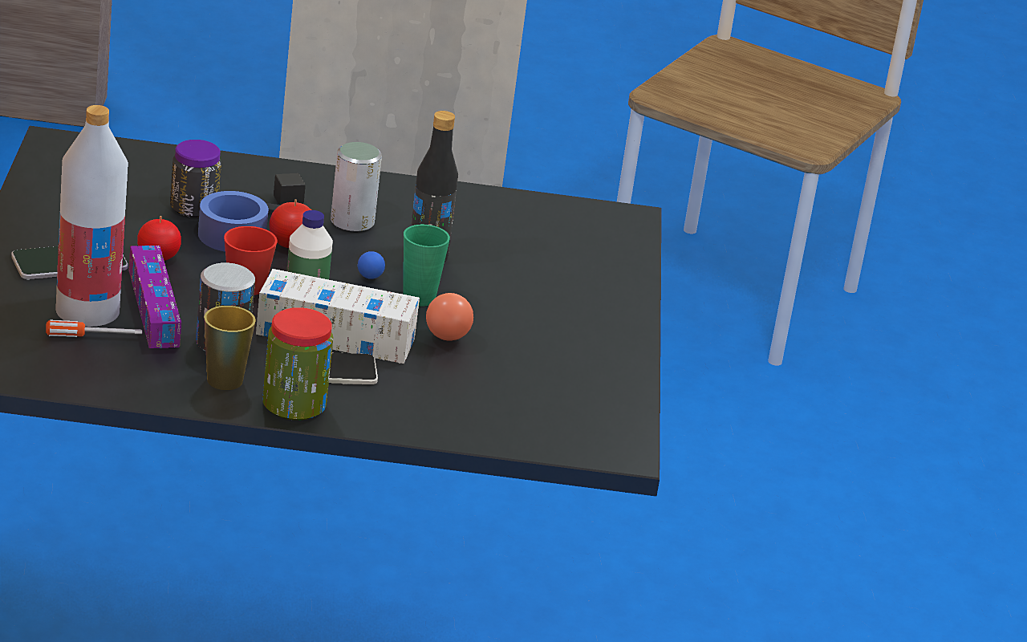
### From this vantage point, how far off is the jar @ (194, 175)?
4.12 m

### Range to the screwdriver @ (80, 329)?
3.82 m

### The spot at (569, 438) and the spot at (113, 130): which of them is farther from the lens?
the spot at (113, 130)

